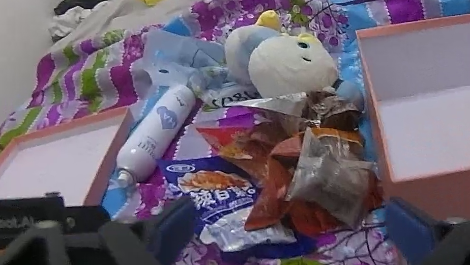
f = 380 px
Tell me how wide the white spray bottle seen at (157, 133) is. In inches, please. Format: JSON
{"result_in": 2.3}
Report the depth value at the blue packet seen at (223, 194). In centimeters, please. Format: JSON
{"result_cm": 37.8}
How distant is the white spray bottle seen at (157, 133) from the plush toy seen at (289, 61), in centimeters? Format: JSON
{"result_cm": 22.6}
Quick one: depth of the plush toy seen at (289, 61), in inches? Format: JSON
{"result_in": 19.7}
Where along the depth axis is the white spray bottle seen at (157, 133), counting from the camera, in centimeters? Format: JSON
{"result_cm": 54.3}
